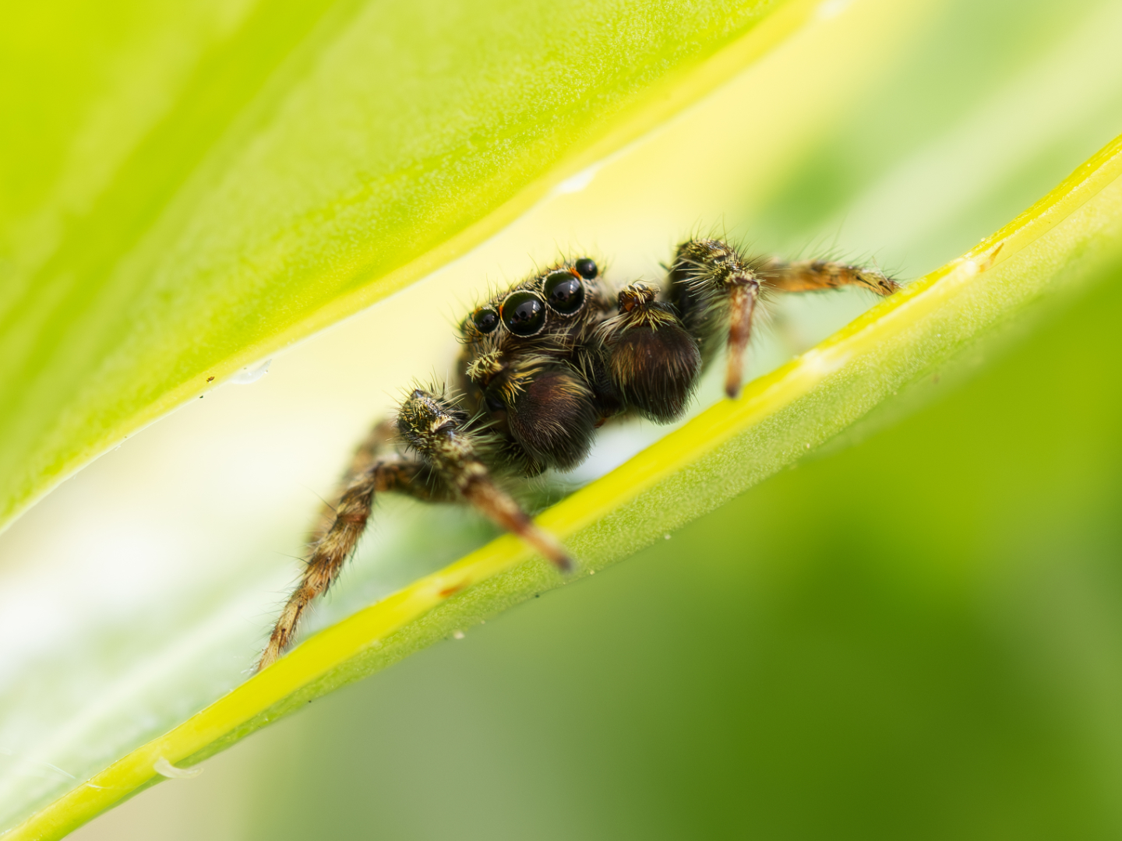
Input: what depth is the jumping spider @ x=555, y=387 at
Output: 2 centimetres.
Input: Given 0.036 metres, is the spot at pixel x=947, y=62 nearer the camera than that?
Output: Yes.
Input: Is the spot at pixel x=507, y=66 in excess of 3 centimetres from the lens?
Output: No.
